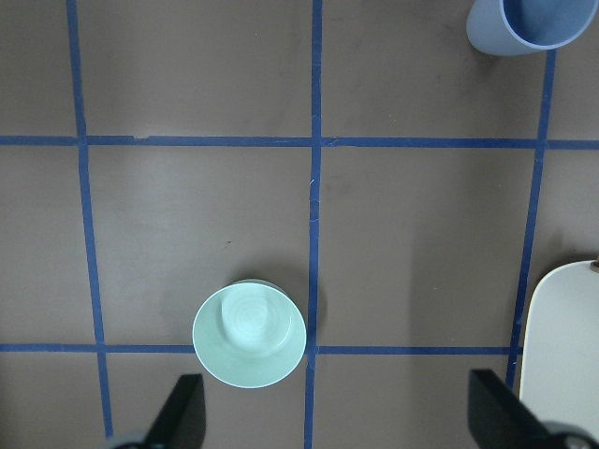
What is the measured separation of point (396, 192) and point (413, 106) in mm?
91

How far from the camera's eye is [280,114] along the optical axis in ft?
1.465

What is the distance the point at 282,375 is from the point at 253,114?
0.279 m

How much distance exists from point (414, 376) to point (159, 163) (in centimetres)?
37.9

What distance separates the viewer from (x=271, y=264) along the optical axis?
48.2cm

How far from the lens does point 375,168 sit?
1.507 ft

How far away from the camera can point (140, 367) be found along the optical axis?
0.509m

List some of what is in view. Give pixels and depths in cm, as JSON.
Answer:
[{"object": "mint-green bowl", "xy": [248, 336], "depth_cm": 49.8}]

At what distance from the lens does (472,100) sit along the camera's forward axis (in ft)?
1.460

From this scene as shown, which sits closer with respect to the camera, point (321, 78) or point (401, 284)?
point (321, 78)

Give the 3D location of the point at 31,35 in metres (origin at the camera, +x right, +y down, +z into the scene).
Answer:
(-0.273, -0.186, 0.428)

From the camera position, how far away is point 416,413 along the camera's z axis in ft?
1.719

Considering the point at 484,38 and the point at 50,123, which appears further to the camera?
the point at 50,123

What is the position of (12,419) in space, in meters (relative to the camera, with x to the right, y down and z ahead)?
(-0.357, 0.242, 0.523)

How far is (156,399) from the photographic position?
0.519 meters

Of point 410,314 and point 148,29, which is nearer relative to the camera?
point 148,29

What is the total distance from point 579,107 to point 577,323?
0.240 m

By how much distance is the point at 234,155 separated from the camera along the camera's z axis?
0.455 meters
